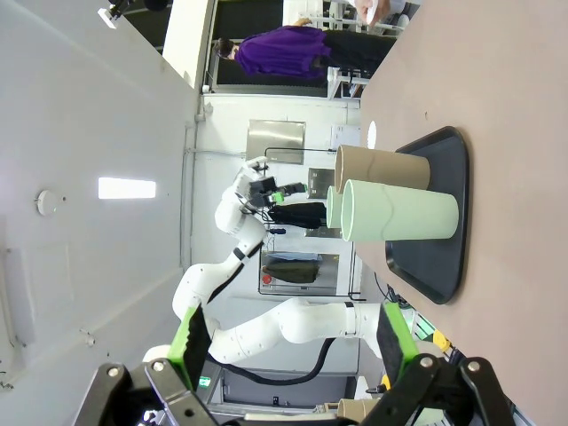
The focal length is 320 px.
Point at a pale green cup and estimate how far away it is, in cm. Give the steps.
Location: (379, 212)
Endpoints: (399, 186), (399, 240)
Size in the image = 240 - 186 = 54 px
True size ≈ 7.3 cm
Depth = focal length * true size / size in the image = 320 * 7.3 / 54 = 43.3 cm
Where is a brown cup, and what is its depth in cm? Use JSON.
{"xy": [358, 163], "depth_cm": 50.1}
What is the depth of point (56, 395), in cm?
155.5
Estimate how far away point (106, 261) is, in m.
2.42
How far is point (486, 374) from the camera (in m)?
0.09
